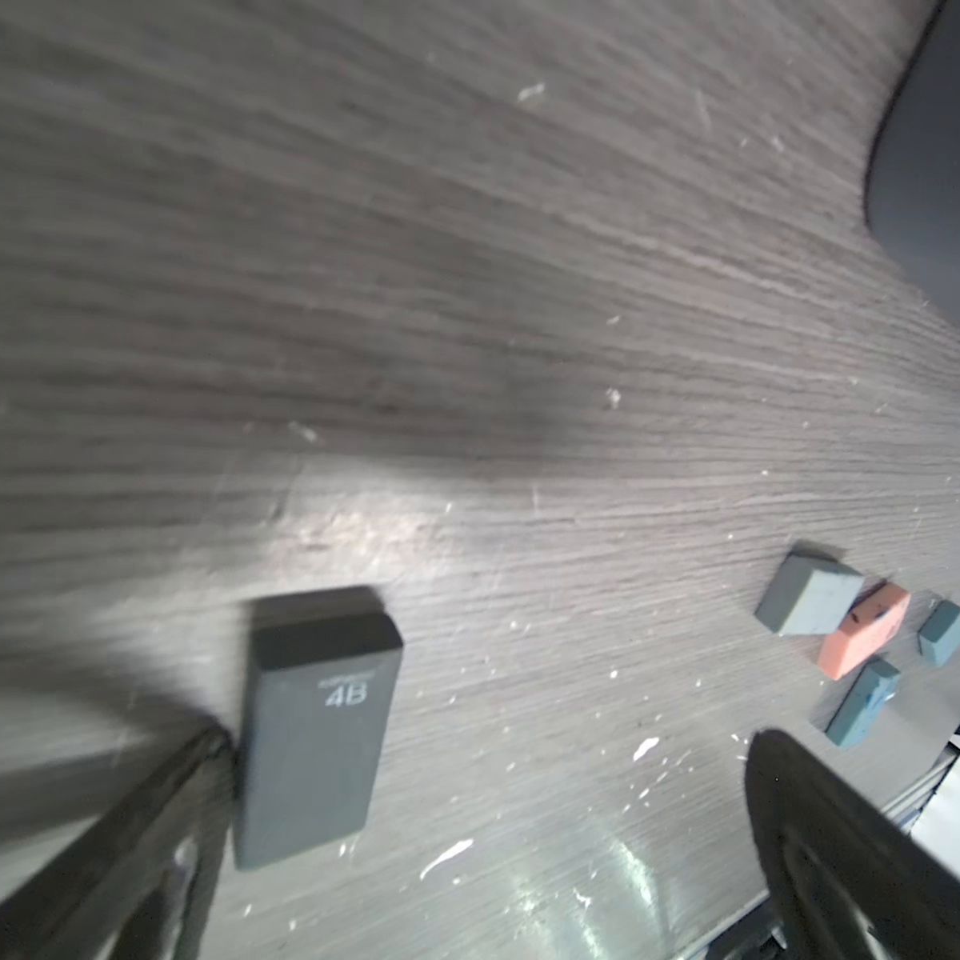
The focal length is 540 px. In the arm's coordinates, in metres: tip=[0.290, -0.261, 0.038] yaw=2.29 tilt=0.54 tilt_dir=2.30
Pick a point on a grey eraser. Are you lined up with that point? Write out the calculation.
Grey eraser: pixel (324, 668)
Spot straight below the gripper: (422, 670)
Gap right in the image ≈ -0.020 m
Gap up in the image ≈ 0.019 m
Image right, in the arm's axes = (cos(yaw), sin(yaw)) = (cos(2.29), sin(2.29)) = (-0.659, 0.752)
Image up, in the arm's axes = (-sin(yaw), cos(yaw)) = (-0.752, -0.659)
Move = gap right · image right + gap up · image up = -0.020 · (-0.659, 0.752) + 0.019 · (-0.752, -0.659) = (-0.001, -0.028) m
New position = tip + move = (0.290, -0.261) + (-0.001, -0.028) = (0.289, -0.289) m
Distance to move = √((-0.001)² + (-0.028)²) = 0.028 m
Lined up (within 0.02 m)? 0.028 ≥ 0.02, so no
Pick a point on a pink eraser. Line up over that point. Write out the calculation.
Pink eraser: pixel (874, 618)
Spot straight below the gripper: (422, 670)
Gap right in the image ≈ 0.202 m
Gap up in the image ≈ -0.070 m, after correcting for the viewing angle (in raw pixels, the point is above the landing spot)
Image right, in the arm's axes = (cos(yaw), sin(yaw)) = (cos(2.29), sin(2.29)) = (-0.659, 0.752)
Image up, in the arm's axes = (-sin(yaw), cos(yaw)) = (-0.752, -0.659)
Move = gap right · image right + gap up · image up = 0.202 · (-0.659, 0.752) + (-0.070) · (-0.752, -0.659) = (-0.080, 0.198) m
New position = tip + move = (0.290, -0.261) + (-0.080, 0.198) = (0.210, -0.063) m
Distance to move = √((-0.080)² + 0.198²) = 0.214 m
Lined up already (within 0.02 m)? 0.214 ≥ 0.02, so no
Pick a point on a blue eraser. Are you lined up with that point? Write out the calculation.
Blue eraser: pixel (874, 688)
Spot straight below the gripper: (422, 670)
Gap right in the image ≈ 0.242 m
Gap up in the image ≈ -0.133 m
Image right, in the arm's axes = (cos(yaw), sin(yaw)) = (cos(2.29), sin(2.29)) = (-0.659, 0.752)
Image up, in the arm's axes = (-sin(yaw), cos(yaw)) = (-0.752, -0.659)
Move = gap right · image right + gap up · image up = 0.242 · (-0.659, 0.752) + (-0.133) · (-0.752, -0.659) = (-0.059, 0.270) m
New position = tip + move = (0.290, -0.261) + (-0.059, 0.270) = (0.231, 0.009) m
Distance to move = √((-0.059)² + 0.270²) = 0.276 m
Lined up (within 0.02 m)? 0.276 ≥ 0.02, so no
